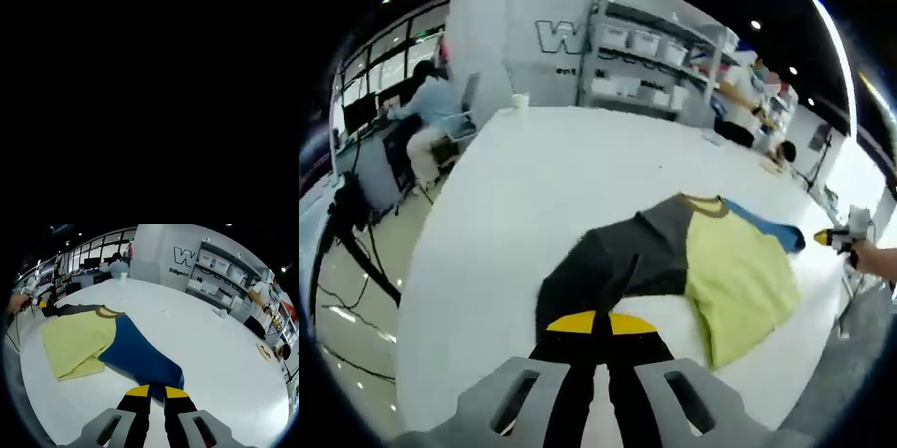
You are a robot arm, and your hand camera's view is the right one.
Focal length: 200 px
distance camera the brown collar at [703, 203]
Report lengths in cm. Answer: Roughly 37.7cm from the viewpoint.
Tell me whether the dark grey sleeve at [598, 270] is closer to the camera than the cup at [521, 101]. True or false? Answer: True
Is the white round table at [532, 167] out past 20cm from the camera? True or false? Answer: True
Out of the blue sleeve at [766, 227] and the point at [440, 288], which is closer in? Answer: The closer one is the point at [440, 288].
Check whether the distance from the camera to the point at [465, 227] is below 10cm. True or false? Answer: False
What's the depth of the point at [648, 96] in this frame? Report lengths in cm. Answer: The camera is 198.3cm from the point at [648, 96].
